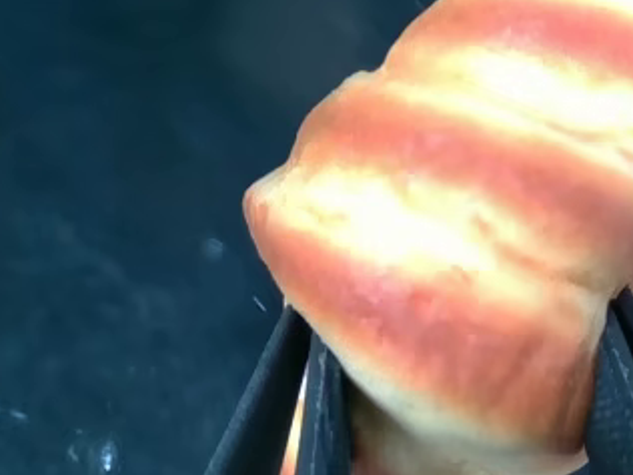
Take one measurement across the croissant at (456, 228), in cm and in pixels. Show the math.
True size ≈ 5.5 cm
Opposite edges: (286, 158), (616, 294)
Size in pixels = sqrt((616 - 286)^2 + (294 - 158)^2) = 357 px
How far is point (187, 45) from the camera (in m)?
0.176
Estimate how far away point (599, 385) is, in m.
0.094
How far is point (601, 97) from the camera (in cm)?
9.7
